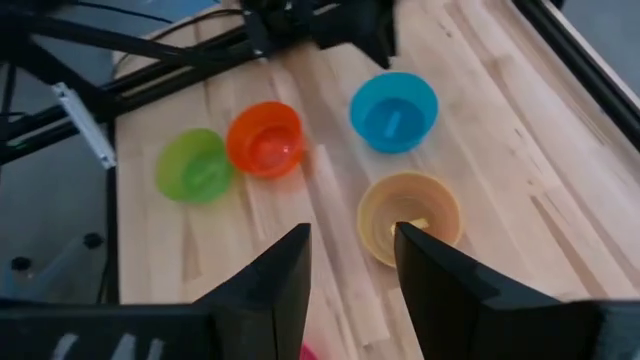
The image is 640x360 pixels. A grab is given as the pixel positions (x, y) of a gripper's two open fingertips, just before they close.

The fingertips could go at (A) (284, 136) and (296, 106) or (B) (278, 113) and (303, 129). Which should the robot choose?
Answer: A

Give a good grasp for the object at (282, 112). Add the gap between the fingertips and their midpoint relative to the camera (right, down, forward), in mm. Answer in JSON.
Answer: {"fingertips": [[285, 132], [305, 116]], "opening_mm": 39, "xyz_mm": [-46, -88, 506]}

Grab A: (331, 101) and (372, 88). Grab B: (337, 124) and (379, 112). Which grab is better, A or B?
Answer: B

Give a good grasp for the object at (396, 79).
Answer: [[345, 118], [369, 116]]

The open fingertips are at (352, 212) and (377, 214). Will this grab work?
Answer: Yes

